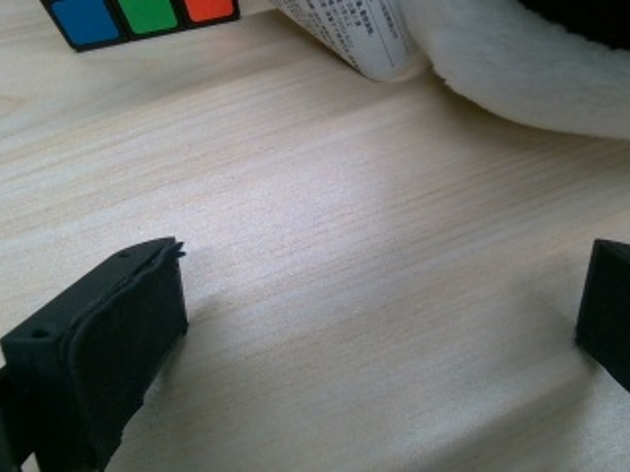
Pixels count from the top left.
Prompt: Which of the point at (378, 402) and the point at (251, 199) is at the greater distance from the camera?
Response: The more distant is the point at (251, 199).

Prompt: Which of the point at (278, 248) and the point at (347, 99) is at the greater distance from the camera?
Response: The more distant is the point at (347, 99).

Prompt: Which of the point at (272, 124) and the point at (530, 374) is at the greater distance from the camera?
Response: The more distant is the point at (272, 124).

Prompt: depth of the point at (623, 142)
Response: The depth is 116 mm.

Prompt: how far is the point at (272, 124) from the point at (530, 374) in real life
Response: They're about 95 mm apart.

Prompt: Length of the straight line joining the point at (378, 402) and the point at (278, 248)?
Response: Just about 44 mm.

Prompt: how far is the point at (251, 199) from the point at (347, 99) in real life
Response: About 44 mm apart.

